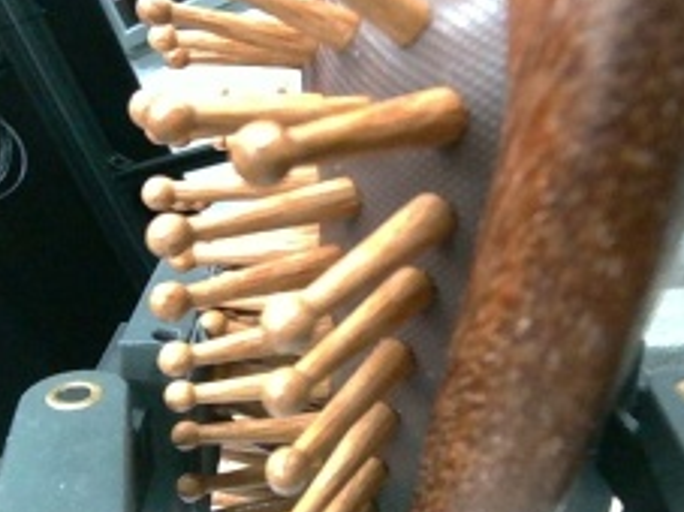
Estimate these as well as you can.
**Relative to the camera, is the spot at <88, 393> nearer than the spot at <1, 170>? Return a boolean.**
true

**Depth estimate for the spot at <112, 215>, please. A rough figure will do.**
56 inches, roughly.

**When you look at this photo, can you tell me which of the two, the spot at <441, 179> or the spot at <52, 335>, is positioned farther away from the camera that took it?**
The spot at <52, 335> is the more distant one.

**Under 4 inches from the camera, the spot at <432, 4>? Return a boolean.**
true

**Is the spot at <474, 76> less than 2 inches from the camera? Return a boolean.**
false

